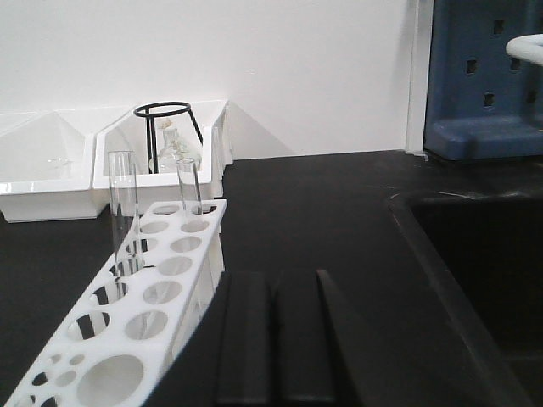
the white rack near (197, 305) range from camera = 10.8 inches
depth order the spot at pixel (444, 252) vs the spot at pixel (395, 291) - farther = the spot at pixel (444, 252)
the dark sink near (475, 270) distance to camera = 23.7 inches
distance from the spot at pixel (444, 252) to the white rack near (197, 305) = 17.0 inches
viewer distance to the spot at pixel (394, 220) = 20.7 inches
distance the spot at pixel (395, 291) to the dark sink near (475, 270) = 10.5 inches
camera-to-spot at pixel (184, 369) distance = 2.9 inches
